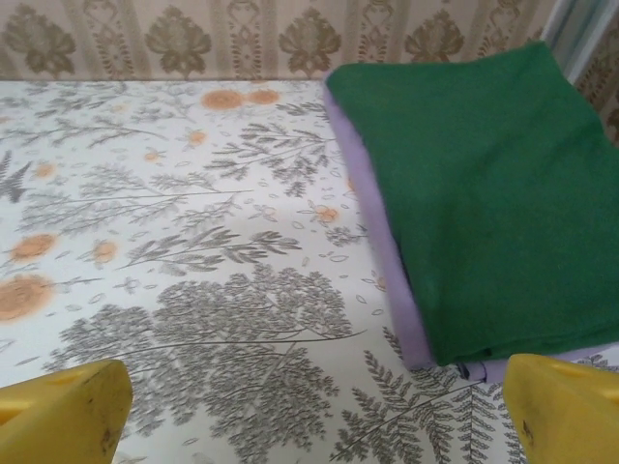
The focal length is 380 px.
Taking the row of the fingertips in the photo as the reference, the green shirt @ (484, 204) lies above it.
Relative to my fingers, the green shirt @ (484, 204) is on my right.
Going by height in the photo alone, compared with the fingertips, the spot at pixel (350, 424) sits lower.
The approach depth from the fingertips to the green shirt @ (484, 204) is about 14.3 centimeters.
